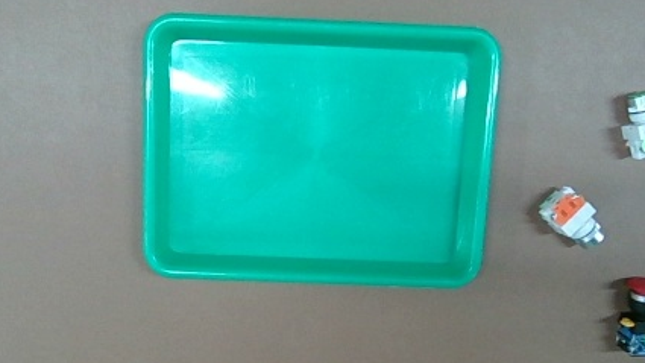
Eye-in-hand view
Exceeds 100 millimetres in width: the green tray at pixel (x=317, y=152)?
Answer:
yes
